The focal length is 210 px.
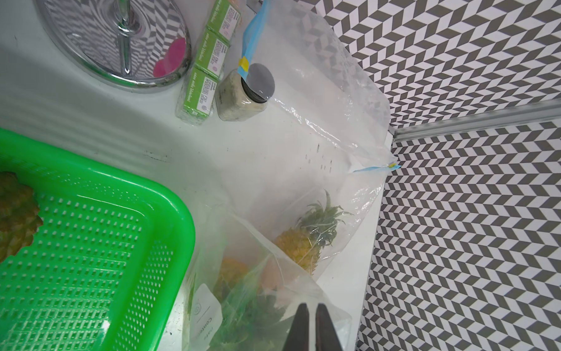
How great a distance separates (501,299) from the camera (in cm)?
41.5

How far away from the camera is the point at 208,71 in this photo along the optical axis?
0.294 meters

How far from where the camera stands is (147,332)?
235 mm

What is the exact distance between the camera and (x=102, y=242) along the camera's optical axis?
0.943 ft

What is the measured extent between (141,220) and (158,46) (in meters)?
0.229

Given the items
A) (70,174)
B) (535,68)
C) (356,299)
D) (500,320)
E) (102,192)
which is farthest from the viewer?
(356,299)

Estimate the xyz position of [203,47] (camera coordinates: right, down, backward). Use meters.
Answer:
(-0.098, -0.154, -0.293)

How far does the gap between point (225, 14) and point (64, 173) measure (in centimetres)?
25.7

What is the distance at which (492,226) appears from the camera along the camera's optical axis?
46.1 cm

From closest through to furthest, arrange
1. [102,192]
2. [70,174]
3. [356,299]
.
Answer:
[70,174] → [102,192] → [356,299]

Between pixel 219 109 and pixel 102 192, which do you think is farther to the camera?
pixel 219 109

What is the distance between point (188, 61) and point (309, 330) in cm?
36.4

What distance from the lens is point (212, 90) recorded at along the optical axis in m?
0.297

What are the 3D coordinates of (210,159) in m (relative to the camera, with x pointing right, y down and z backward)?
(-0.116, -0.024, -0.366)

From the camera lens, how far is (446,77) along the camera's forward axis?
0.439 m

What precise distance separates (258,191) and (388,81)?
1.306 feet

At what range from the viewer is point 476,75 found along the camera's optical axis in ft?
1.352

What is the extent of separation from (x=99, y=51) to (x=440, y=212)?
78.0 cm

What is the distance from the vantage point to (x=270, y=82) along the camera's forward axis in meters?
0.296

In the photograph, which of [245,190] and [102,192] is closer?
[102,192]

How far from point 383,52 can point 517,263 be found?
1.748 feet

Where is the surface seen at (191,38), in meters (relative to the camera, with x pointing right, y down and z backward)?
(-0.134, -0.195, -0.348)

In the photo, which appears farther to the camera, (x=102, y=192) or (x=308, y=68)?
(x=308, y=68)
